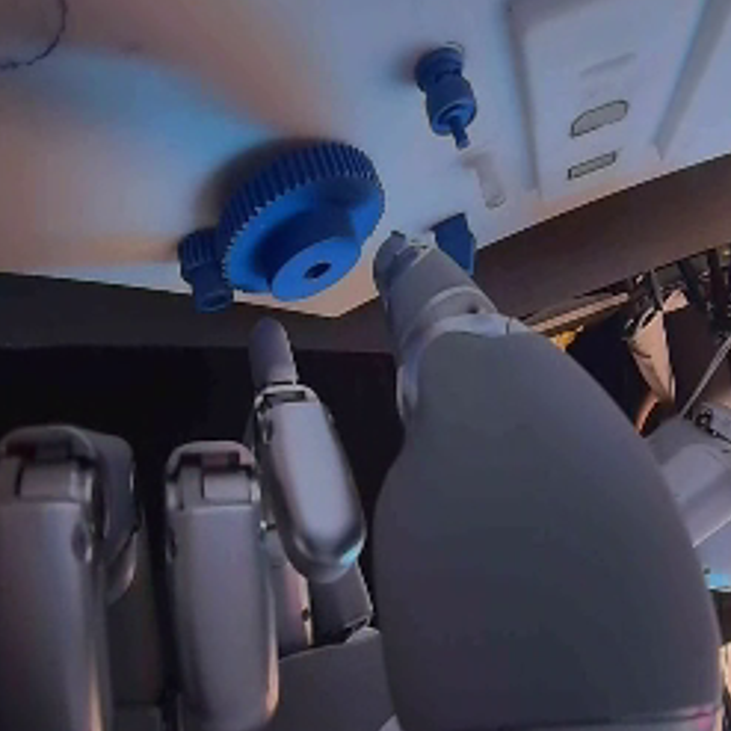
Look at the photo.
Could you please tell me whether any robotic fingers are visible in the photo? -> Yes, robotic fingers are visible in the lower part of the photo.
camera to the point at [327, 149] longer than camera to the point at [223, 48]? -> Yes.
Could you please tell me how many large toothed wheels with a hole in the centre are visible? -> Just one.
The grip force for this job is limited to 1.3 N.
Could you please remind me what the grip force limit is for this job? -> The grip force limit for this job is 1.3 N.
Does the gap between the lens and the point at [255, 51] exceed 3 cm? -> Yes.
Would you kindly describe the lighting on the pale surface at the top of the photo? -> The lighting is uneven, with a mix of warm orange and cool blue tints across the surface.
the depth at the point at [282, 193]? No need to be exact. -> 11 cm.
